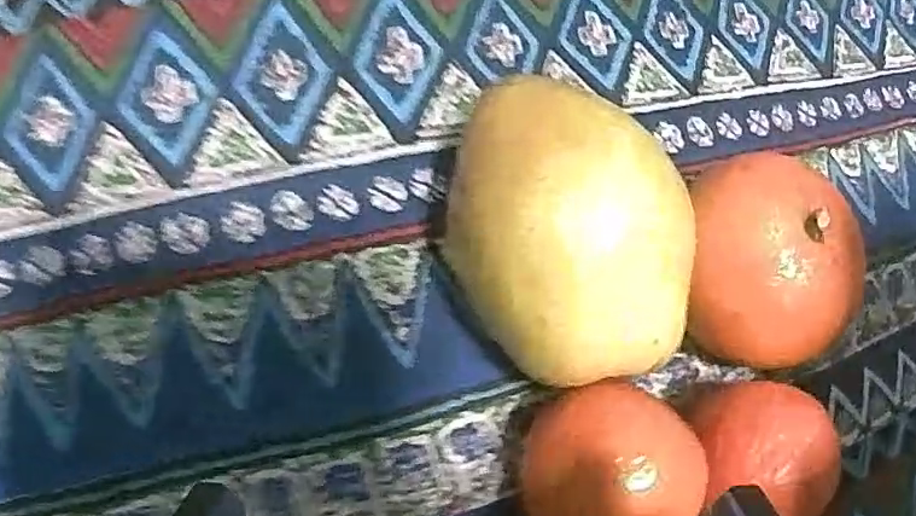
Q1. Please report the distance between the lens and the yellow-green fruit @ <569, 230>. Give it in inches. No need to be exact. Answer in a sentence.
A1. The yellow-green fruit @ <569, 230> lies at roughly 7 inches from the camera.

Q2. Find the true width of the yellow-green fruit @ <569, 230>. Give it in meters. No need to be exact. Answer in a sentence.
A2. The true width of the yellow-green fruit @ <569, 230> is 0.06 meters.

